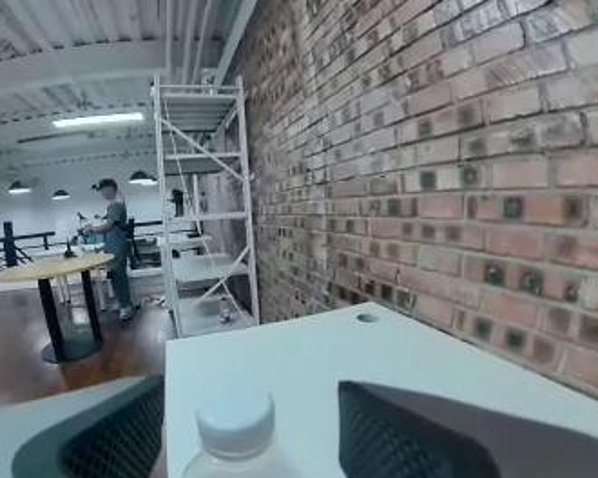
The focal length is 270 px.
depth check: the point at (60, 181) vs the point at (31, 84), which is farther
point at (60, 181)
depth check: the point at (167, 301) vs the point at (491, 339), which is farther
point at (167, 301)
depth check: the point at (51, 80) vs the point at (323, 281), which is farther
point at (51, 80)
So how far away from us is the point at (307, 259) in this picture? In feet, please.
4.0
